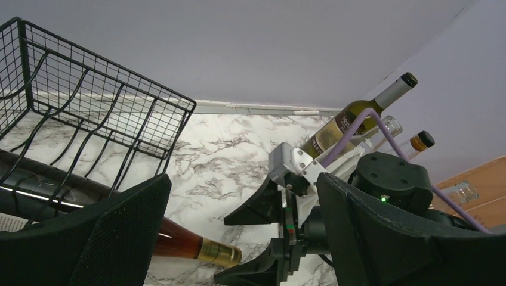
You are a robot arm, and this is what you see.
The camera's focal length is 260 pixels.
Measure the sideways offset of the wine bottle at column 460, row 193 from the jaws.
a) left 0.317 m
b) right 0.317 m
b)
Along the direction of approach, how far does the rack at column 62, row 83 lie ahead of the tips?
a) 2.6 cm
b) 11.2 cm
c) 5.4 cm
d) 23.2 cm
d)
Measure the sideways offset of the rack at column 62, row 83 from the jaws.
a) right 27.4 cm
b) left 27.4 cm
b)
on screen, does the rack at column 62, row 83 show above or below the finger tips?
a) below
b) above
b)
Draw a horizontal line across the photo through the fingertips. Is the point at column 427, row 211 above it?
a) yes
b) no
b)
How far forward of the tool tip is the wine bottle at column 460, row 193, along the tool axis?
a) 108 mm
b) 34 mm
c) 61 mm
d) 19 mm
a)
